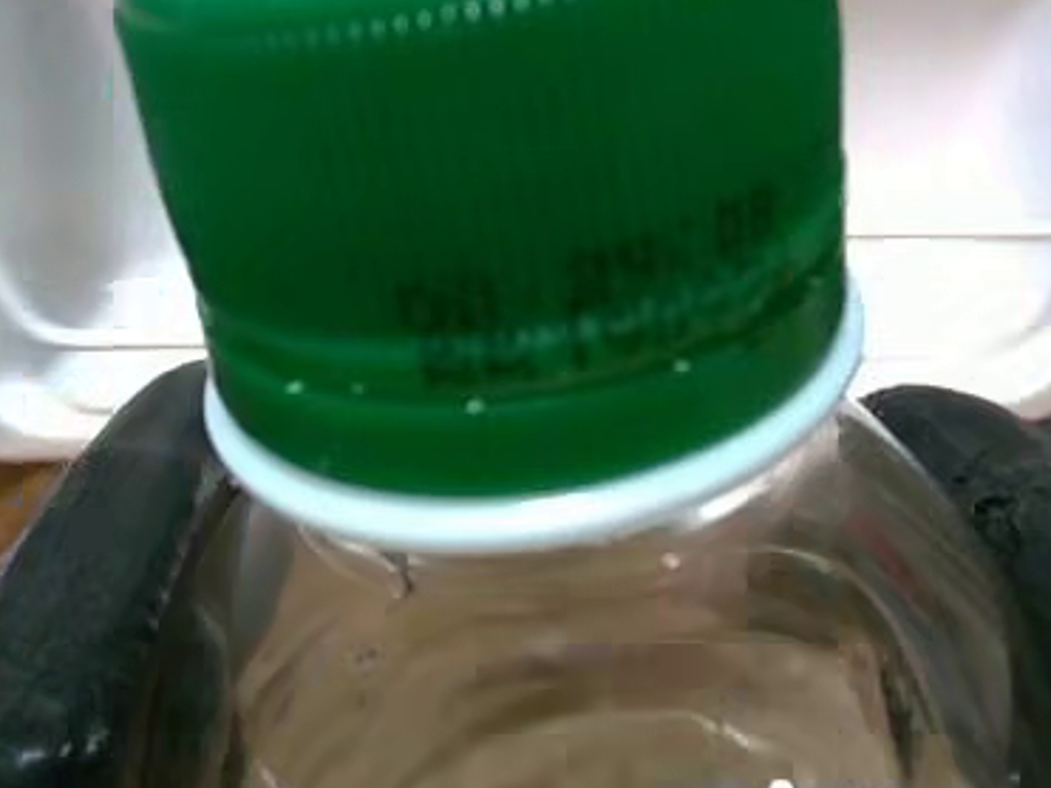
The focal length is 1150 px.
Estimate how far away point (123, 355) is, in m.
0.28
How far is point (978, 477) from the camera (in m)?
0.07
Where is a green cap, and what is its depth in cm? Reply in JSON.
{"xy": [491, 100], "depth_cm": 5.3}
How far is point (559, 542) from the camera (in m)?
0.06
